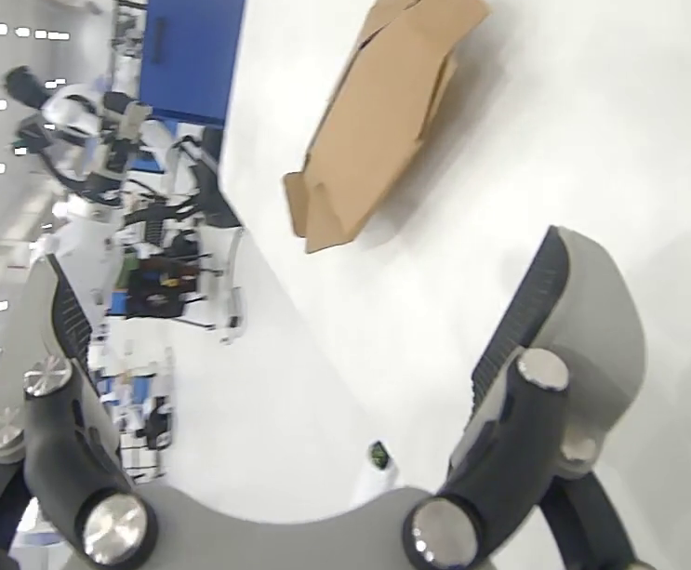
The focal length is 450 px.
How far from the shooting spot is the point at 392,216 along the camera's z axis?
27.6 centimetres

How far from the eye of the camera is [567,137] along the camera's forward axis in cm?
17.8

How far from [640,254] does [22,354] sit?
0.574ft

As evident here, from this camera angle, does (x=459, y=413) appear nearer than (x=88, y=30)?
Yes

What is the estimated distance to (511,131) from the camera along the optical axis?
20.2 cm

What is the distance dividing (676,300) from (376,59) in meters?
0.163

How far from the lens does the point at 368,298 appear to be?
0.293m

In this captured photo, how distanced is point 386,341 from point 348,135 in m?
0.121

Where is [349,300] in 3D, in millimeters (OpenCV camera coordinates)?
(6, 11, 317)

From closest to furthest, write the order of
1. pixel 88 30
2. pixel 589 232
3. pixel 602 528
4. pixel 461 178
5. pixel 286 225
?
1. pixel 602 528
2. pixel 589 232
3. pixel 461 178
4. pixel 286 225
5. pixel 88 30

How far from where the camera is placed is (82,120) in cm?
218.7

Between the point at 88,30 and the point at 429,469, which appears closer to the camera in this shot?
the point at 429,469

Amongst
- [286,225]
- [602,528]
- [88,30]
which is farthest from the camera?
[88,30]

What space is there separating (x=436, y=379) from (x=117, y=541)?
0.196 m

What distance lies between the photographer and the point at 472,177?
221 millimetres

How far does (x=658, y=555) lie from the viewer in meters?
0.147

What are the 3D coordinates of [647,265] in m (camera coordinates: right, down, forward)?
(0.094, -0.006, 0.153)

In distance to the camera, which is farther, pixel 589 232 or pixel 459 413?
pixel 459 413

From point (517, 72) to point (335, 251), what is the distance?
0.174 meters

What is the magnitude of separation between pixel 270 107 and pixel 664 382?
18.09 inches

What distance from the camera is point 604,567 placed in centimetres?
7.9

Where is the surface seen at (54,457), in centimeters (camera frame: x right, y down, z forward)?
(-4.6, 2.8, 6.8)

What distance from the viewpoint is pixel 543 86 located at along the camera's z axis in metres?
0.188
